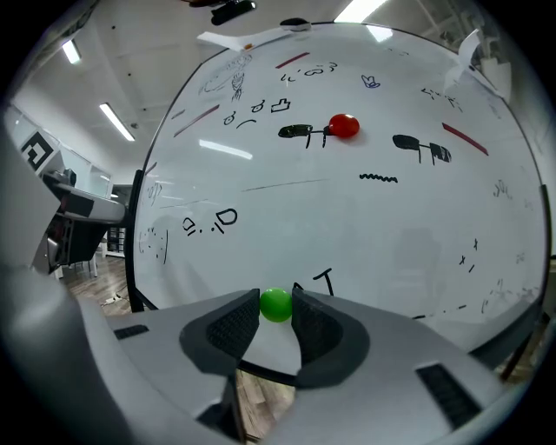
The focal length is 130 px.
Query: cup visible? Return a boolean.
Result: false
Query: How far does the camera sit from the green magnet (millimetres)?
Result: 100
